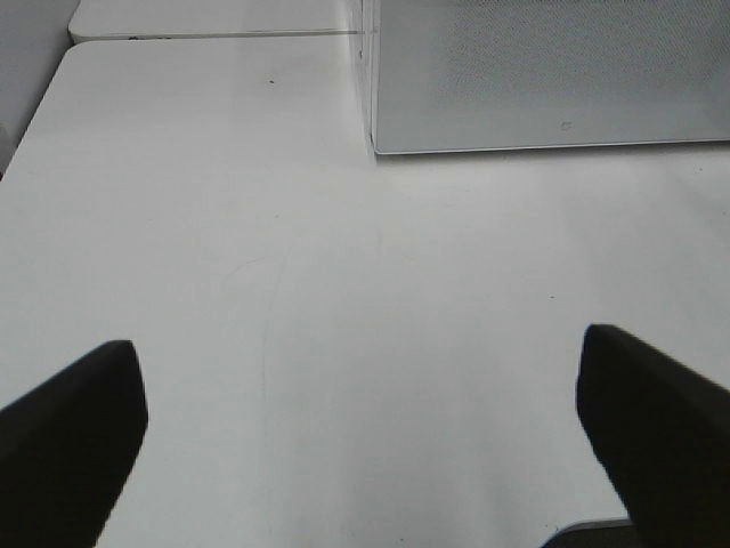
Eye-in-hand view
how far do my fingers have to go to hit the microwave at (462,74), each way
Reply in plain English.
Answer:
In the end effector's own frame, reaching the microwave takes a move of 8.9 cm to the right, 4.1 cm up and 39.2 cm forward.
